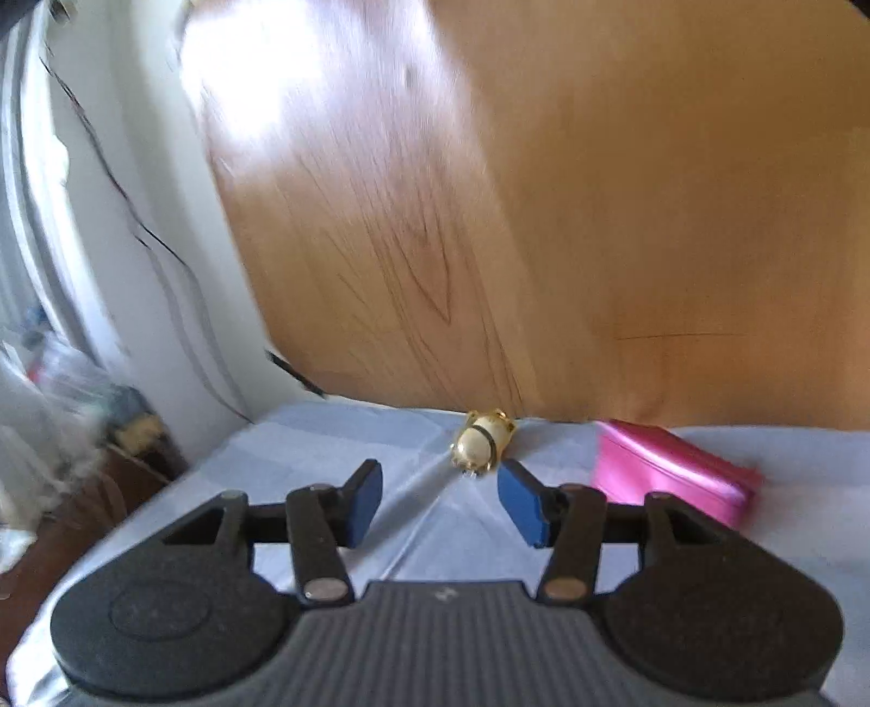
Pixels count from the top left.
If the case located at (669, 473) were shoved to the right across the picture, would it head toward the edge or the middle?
the edge
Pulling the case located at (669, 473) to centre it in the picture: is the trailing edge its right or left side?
right
